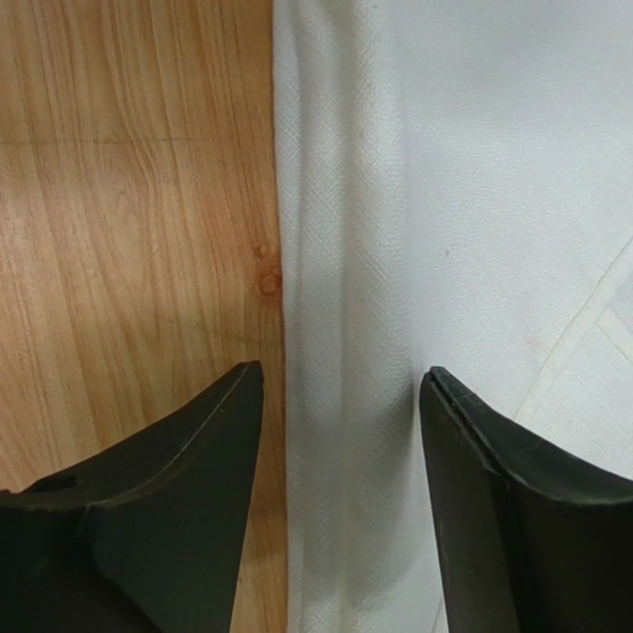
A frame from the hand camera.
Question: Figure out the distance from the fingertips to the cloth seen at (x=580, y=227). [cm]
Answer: That's about 10.3 centimetres.

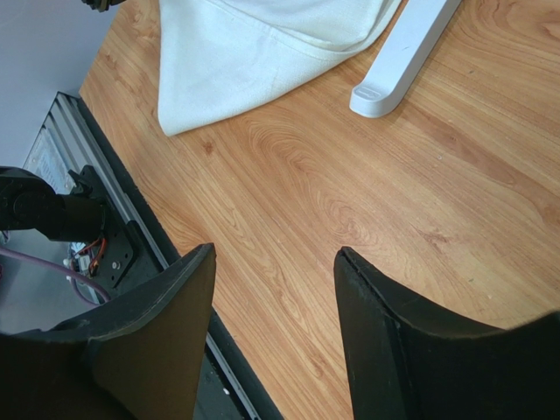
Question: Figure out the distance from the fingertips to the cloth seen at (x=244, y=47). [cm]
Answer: That's about 32.0 centimetres.

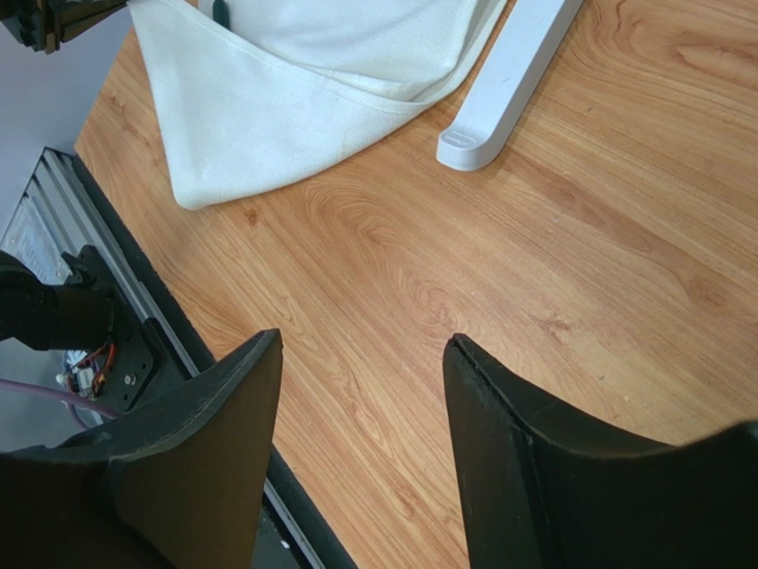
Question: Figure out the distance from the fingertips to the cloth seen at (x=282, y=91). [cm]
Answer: That's about 33.4 centimetres.

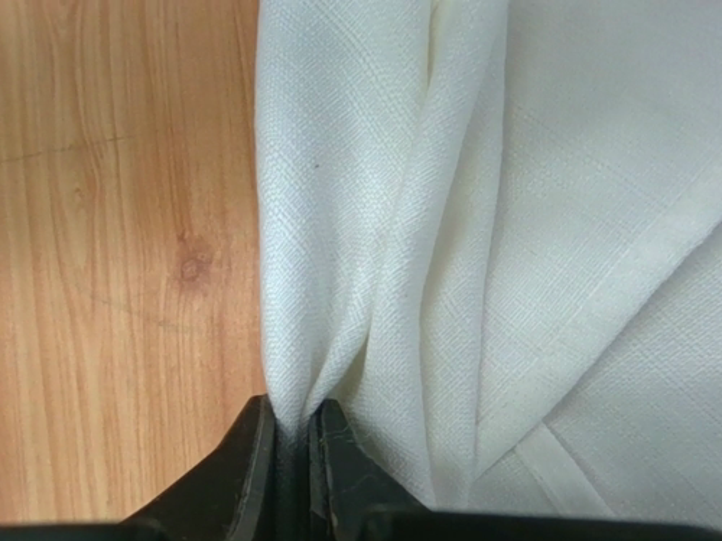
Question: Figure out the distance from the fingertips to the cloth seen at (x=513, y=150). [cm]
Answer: That's about 7.9 centimetres.

